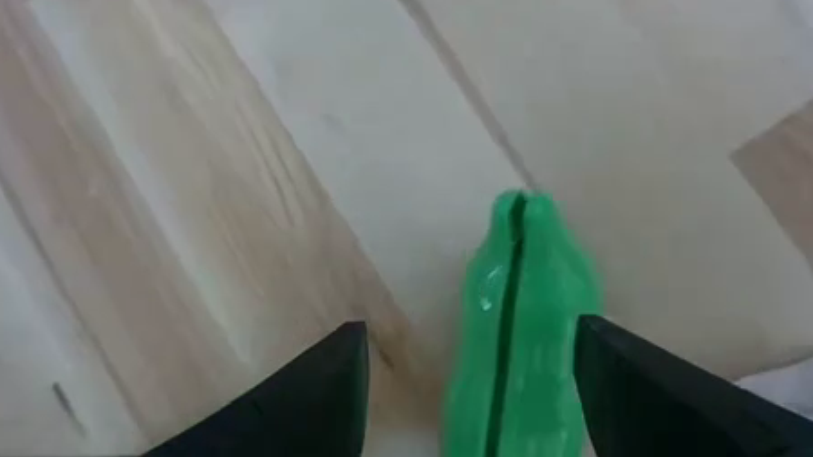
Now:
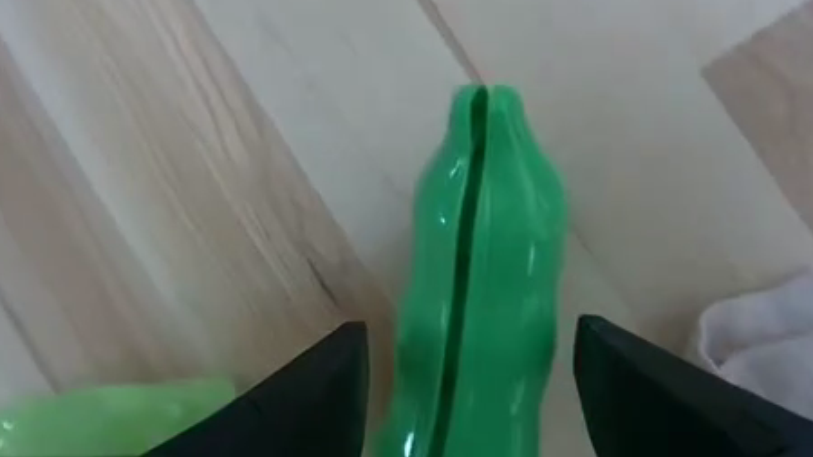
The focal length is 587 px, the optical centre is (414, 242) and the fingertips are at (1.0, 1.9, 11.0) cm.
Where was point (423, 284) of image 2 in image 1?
[467, 365]
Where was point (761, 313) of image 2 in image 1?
[788, 387]
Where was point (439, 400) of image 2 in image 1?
out of view
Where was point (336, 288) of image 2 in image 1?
[393, 354]
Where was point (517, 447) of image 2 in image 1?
out of view
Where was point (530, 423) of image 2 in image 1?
out of view
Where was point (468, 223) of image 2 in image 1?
[510, 307]
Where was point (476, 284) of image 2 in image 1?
[516, 359]
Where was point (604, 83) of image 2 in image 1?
[636, 169]
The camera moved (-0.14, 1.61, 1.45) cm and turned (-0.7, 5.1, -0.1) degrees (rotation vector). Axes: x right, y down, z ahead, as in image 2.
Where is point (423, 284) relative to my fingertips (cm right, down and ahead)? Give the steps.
In image 1: (467, 365)
Lens distortion: small
With the camera's turn undone = (467, 365) rotated by (0.7, -5.1, 0.1) degrees = (414, 357)
Shift in y = 357 - 284 = 73 px
Pixels from centre = 357 - 242 = 115 px
Depth = (focal length × move down - pixels from centre × move ahead) / shift = (587 × 1.61 - 115 × 1.45) / 73 = (945.07 - 166.75) / 73 = 778.32 / 73 = 10.7 cm
Right of the camera = (x - centre x) × depth / focal length = (423 - 414) × 10.7 / 587 = 0.2 cm
Down from the camera = (y - centre y) × depth / focal length = (284 - 242) × 10.7 / 587 = 0.8 cm
Offset = (right, down, depth) - fingertips = (0.2, 0.8, 10.7) - (1.0, 1.9, 11.0) = (-0.8, -1.1, -0.3) cm
Between the fingers? maybe
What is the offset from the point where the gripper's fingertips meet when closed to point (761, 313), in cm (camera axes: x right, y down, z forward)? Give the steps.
In image 1: (788, 387)
Lens distortion: small
With the camera's turn undone = (788, 387) rotated by (0.7, -5.1, 0.1) degrees = (717, 373)
Shift in y = 373 - 313 = 60 px
Pixels from centre = 373 - 242 = 131 px
Depth = (focal length × move down - pixels from centre × move ahead) / shift = (587 × 1.61 - 131 × 1.45) / 60 = (945.07 - 189.95) / 60 = 755.12 / 60 = 12.6 cm
Right of the camera = (x - centre x) × depth / focal length = (761 - 414) × 12.6 / 587 = 7.4 cm
Down from the camera = (y - centre y) × depth / focal length = (313 - 242) × 12.6 / 587 = 1.5 cm
Offset = (right, down, depth) - fingertips = (7.4, 1.5, 12.6) - (1.0, 1.9, 11.0) = (6.4, -0.4, 1.6) cm
Between the fingers? no
